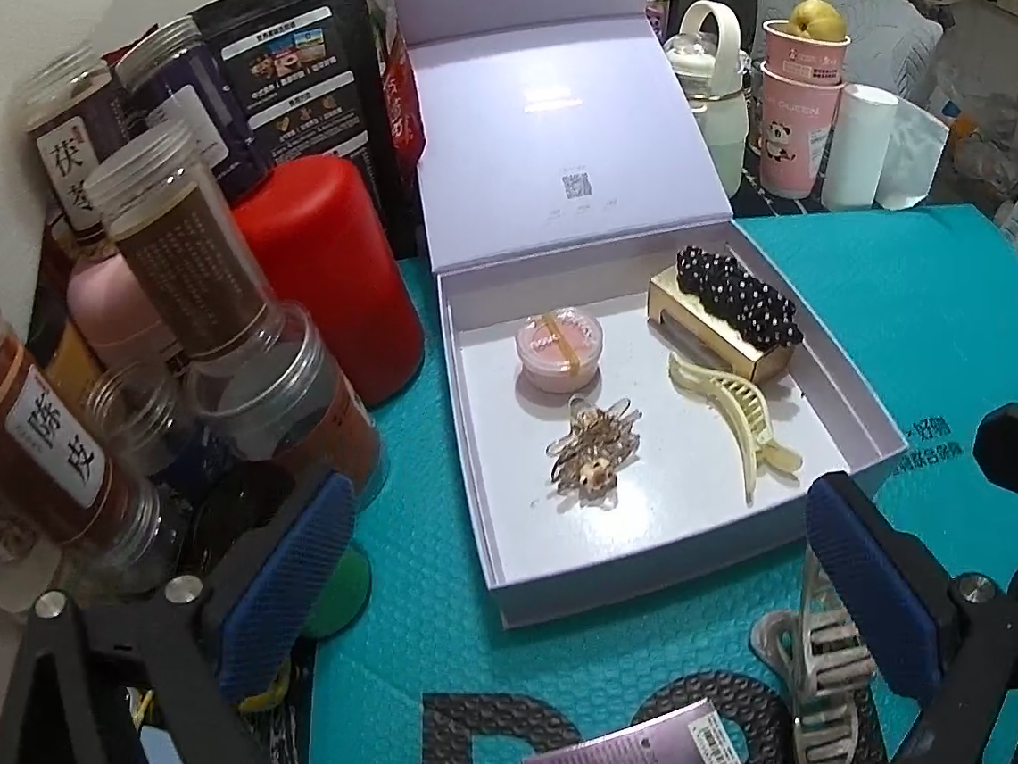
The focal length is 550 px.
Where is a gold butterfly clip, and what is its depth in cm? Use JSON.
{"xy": [593, 452], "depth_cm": 30.1}
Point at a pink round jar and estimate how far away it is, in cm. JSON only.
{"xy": [560, 349], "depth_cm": 33.6}
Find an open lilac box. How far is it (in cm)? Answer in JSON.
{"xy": [863, 405], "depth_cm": 27.8}
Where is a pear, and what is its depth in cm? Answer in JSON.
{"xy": [817, 20], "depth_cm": 40.7}
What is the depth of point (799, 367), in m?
0.339
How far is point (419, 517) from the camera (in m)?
0.291
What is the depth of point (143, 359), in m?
0.223
